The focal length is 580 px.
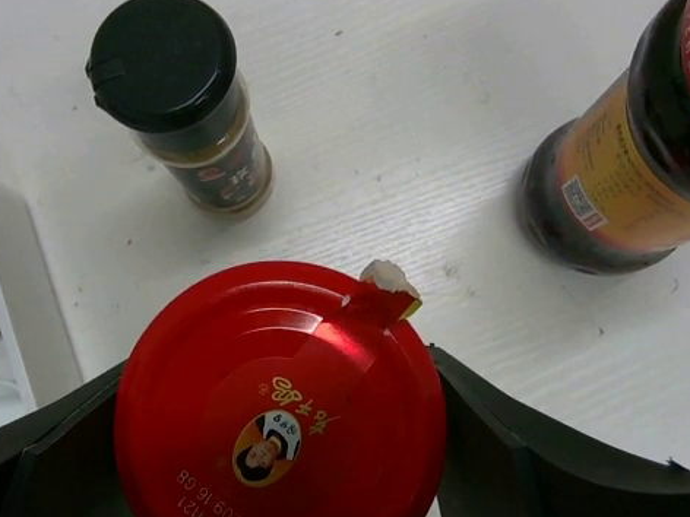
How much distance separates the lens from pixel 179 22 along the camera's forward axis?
157 millimetres

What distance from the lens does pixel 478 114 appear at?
0.264m

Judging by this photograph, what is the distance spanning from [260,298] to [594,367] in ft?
0.608

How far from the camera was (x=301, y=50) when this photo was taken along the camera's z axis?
26.9cm

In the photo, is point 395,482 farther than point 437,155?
No

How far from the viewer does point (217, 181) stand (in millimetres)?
208

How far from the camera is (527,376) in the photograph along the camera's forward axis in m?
0.243

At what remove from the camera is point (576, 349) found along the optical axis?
246 millimetres

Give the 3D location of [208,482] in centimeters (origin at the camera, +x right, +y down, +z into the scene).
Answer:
(-2.4, 4.0, 9.8)

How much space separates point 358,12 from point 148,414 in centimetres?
22.7

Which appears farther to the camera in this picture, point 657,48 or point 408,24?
point 408,24

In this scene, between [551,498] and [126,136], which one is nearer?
[551,498]

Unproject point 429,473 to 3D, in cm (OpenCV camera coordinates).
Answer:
(1.5, 3.9, 10.4)

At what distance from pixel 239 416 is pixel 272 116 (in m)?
0.187

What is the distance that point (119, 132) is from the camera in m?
0.261

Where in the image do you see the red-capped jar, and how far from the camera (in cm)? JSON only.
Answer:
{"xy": [277, 402], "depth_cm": 10.2}

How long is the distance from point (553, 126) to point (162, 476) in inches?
9.00

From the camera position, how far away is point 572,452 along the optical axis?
8.1 centimetres

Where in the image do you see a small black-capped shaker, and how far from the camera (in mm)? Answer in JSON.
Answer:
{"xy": [182, 95], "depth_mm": 153}
